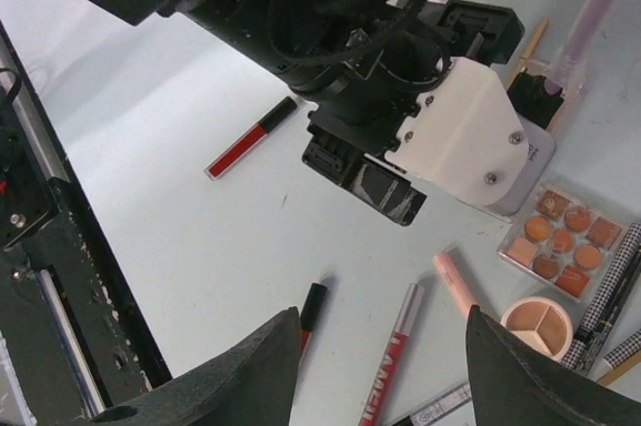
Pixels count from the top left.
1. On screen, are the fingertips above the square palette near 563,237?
no
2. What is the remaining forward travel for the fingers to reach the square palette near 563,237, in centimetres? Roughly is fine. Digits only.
16
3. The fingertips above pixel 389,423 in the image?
yes
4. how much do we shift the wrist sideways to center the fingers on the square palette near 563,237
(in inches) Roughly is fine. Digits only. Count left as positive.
-5
